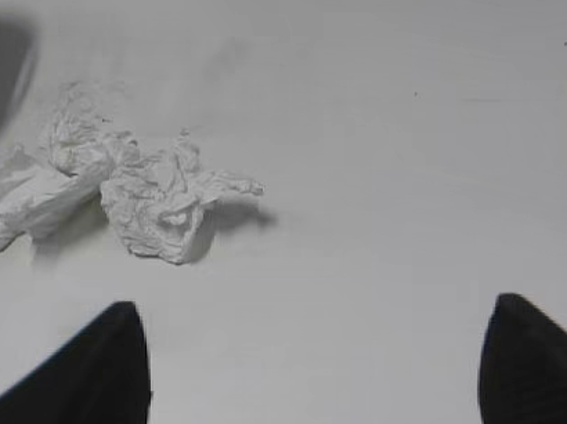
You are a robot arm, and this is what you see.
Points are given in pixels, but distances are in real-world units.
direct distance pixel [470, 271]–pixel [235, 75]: 21.6 cm
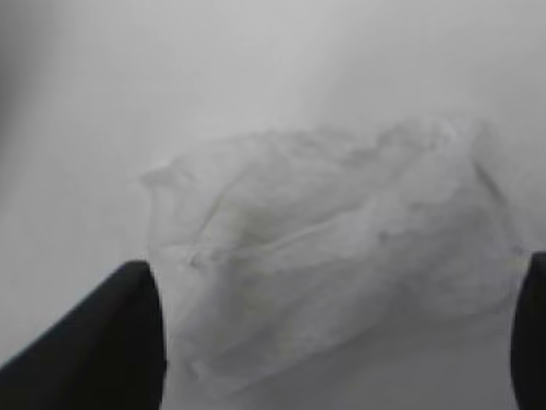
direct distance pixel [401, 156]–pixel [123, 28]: 6.5 cm
